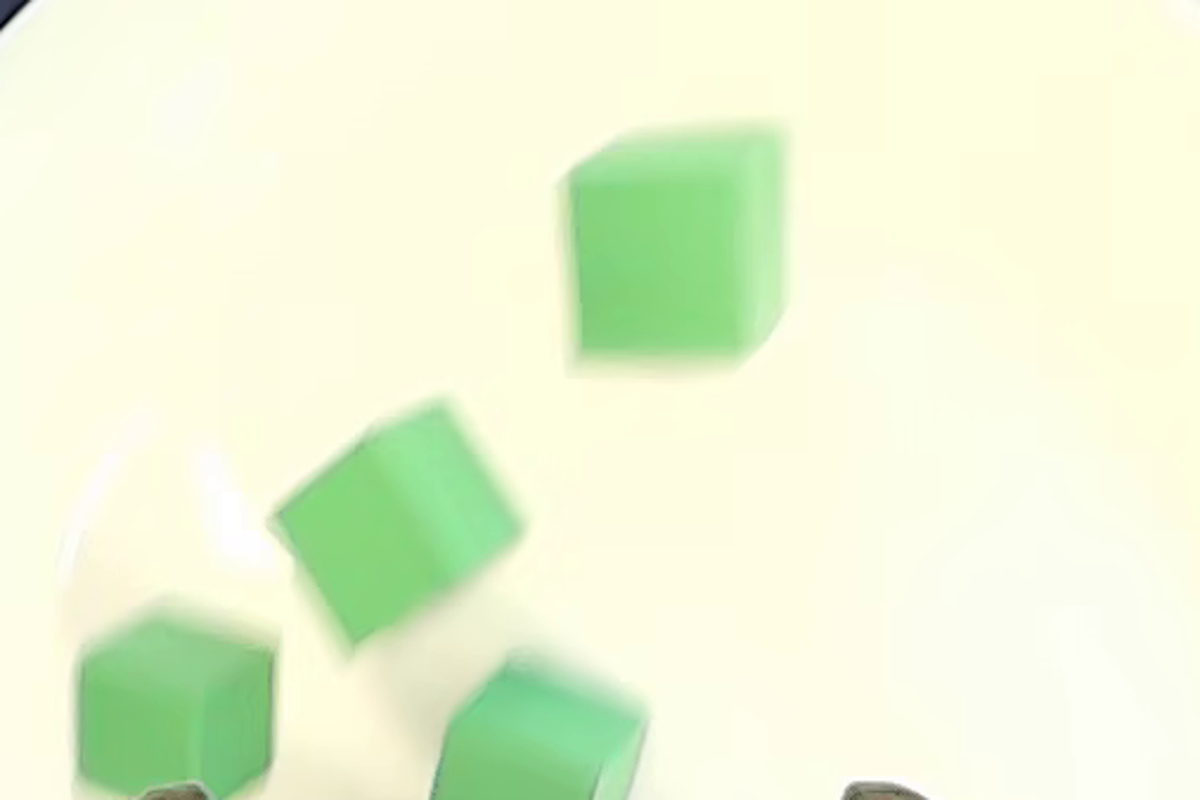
Wider than 0.65 inches? I mean the cube at (673,211). Reply YES or NO.
YES
